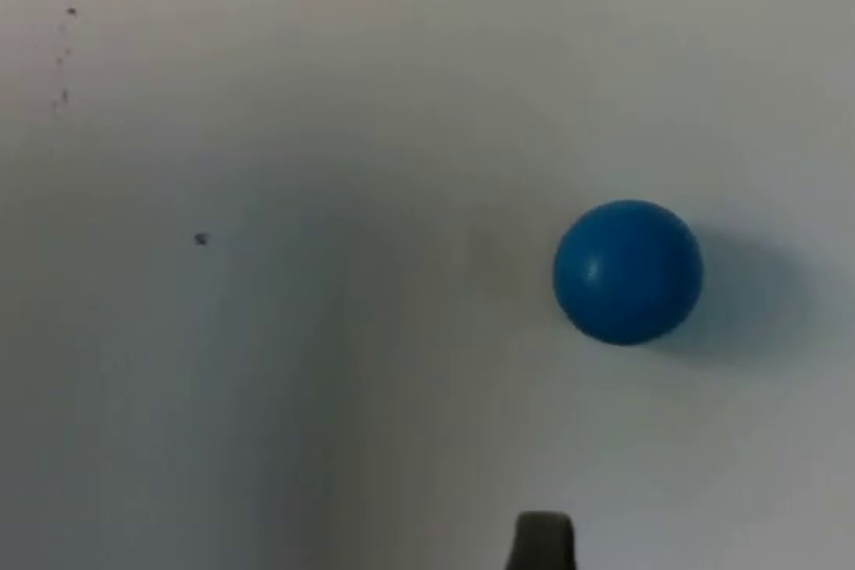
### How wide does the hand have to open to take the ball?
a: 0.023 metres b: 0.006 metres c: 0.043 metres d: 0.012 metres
c

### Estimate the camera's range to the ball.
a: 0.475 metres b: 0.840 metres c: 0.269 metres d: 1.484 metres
c

